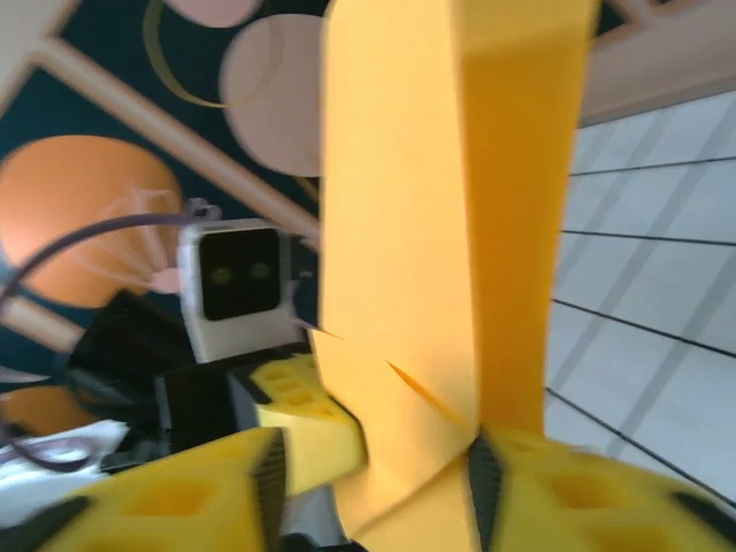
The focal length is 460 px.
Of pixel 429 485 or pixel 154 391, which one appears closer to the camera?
pixel 429 485

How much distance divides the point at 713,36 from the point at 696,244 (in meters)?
0.262

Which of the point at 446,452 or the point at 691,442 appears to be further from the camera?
the point at 691,442

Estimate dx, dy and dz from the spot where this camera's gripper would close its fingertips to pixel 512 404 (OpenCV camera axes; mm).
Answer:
(31, -6, 10)

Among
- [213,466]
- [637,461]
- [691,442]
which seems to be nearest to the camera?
[213,466]

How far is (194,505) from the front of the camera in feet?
0.216

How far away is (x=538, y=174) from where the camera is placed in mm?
93

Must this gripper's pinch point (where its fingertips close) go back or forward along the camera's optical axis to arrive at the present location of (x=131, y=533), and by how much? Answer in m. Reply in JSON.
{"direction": "back", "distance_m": 0.036}

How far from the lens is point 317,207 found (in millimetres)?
760

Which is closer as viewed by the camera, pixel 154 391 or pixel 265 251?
pixel 265 251

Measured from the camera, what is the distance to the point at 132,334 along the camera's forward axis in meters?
0.253

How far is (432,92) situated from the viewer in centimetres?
9.4

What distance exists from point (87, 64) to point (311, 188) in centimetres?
36.3

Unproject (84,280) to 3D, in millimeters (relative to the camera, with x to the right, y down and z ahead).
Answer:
(-444, -1, 707)

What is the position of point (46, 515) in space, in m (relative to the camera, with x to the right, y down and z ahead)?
(-0.043, 0.032, 0.061)

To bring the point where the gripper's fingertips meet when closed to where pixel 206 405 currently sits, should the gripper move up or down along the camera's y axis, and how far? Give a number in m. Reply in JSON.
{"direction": "down", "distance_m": 0.020}

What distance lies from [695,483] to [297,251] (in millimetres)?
332

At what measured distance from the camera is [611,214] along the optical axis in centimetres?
56.7

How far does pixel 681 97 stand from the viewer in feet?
1.898

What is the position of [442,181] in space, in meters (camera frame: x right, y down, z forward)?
(0.016, -0.021, 0.097)

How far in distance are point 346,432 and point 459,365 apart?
6.2cm

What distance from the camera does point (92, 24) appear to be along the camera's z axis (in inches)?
25.25

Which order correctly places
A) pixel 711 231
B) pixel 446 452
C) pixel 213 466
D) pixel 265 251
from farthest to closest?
pixel 711 231 → pixel 265 251 → pixel 446 452 → pixel 213 466

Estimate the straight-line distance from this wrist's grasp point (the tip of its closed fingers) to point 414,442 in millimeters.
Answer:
30

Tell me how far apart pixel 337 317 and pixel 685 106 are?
0.622 meters

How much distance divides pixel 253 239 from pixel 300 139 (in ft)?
1.881

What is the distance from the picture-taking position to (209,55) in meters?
0.683
